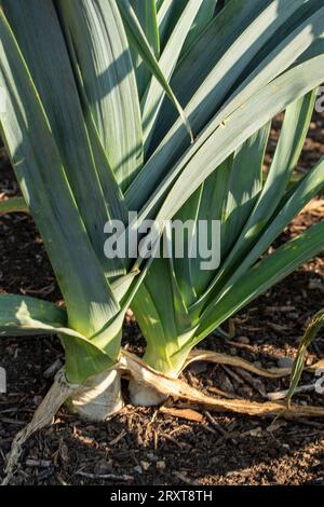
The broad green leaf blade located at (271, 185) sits 119 cm from the camera.
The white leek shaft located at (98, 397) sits 122 cm from the camera.
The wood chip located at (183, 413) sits 125 cm from the camera.
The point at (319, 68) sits 110 cm from the camera.
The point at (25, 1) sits 101 cm from the camera.
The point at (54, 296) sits 140 cm from the camera.
